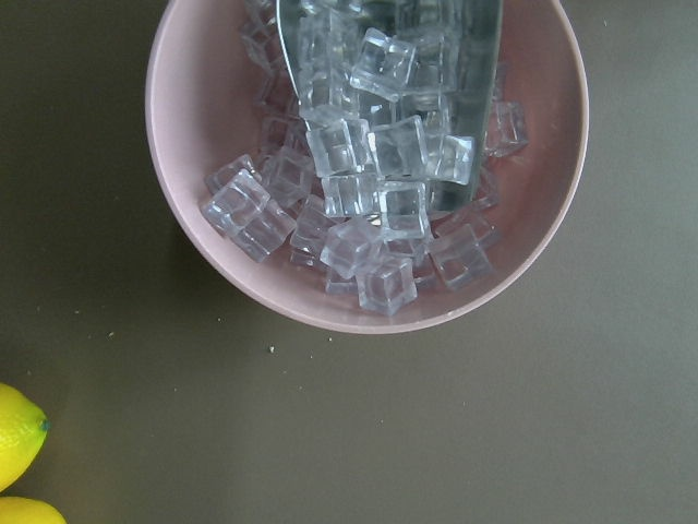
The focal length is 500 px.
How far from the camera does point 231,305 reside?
1.043 feet

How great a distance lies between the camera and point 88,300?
31.1 cm

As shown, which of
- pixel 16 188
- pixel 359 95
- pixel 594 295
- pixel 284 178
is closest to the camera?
pixel 359 95

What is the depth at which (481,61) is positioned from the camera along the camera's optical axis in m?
0.23

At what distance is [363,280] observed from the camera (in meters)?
0.25

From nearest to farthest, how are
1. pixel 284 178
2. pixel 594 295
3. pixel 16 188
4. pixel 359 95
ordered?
pixel 359 95
pixel 284 178
pixel 16 188
pixel 594 295

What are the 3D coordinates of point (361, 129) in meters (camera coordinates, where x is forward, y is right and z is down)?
(0.237, 0.005, -0.061)

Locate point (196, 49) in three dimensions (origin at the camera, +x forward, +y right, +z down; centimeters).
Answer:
(24.3, -7.4, -10.2)

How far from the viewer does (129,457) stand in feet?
1.03

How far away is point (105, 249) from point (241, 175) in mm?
120

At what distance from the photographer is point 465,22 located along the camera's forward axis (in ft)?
0.78

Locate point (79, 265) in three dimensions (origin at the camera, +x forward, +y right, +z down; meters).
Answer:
(0.311, -0.167, 0.003)

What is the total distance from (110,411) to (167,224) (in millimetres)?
121

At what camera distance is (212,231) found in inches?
9.52

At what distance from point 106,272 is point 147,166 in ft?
0.23

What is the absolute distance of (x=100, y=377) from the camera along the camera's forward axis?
312 millimetres

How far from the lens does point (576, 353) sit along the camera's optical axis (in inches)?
13.20

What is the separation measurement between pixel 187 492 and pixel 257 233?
178 mm

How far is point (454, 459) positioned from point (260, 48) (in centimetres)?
27.6

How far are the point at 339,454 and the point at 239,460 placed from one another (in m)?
0.06

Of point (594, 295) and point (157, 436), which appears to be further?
point (594, 295)

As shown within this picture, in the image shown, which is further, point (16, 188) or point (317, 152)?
point (16, 188)
